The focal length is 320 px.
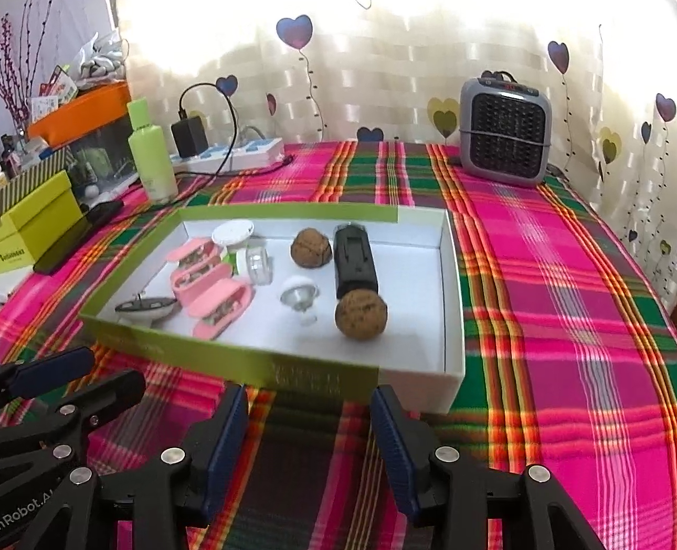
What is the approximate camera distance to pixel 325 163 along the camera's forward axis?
43.6 cm

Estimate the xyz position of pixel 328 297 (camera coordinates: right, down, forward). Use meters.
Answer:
(-0.006, 0.015, 0.216)

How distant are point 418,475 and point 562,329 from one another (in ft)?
0.58

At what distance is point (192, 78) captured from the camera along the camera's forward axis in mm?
508

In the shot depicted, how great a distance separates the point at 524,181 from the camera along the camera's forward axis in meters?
0.35

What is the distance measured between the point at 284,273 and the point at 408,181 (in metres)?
0.21

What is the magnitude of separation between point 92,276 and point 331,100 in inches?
17.99

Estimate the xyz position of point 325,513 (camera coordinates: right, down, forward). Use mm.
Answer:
(-3, 101, 111)

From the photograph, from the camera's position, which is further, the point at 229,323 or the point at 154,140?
the point at 154,140

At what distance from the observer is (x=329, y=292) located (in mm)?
220

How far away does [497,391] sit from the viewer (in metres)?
0.15

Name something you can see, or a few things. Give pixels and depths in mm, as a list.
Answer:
- grey heater [505, 130]: 322 mm

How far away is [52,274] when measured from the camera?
0.939ft

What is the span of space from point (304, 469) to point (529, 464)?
110mm

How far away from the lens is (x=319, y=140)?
55.7cm

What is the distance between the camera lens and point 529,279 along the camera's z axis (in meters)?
0.22

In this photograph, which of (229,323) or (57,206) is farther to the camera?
(57,206)

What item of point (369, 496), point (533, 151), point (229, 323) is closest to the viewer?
point (369, 496)
